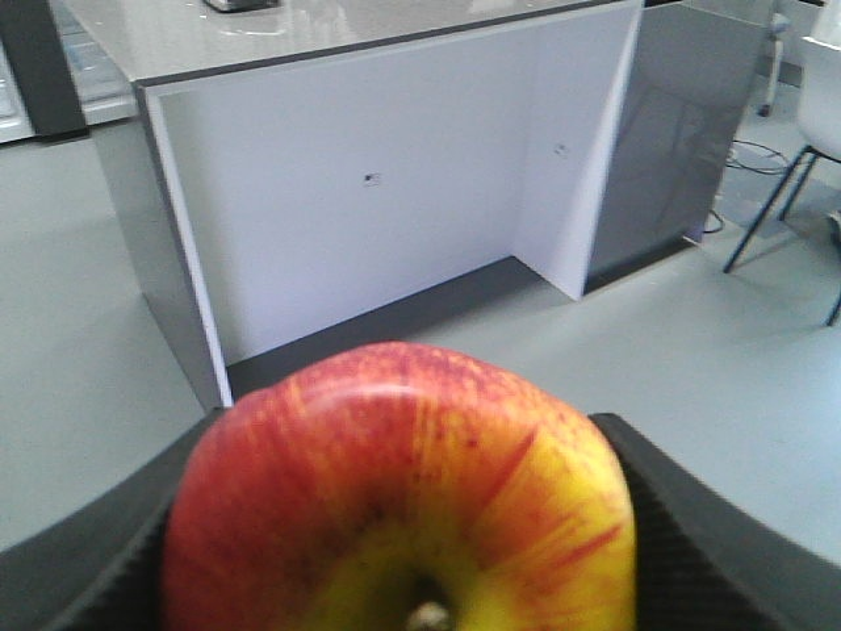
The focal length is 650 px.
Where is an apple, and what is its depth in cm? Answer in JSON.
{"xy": [401, 487], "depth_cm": 8.4}
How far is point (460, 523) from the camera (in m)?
0.085
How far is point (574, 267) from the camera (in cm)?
205.1
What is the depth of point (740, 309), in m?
2.060
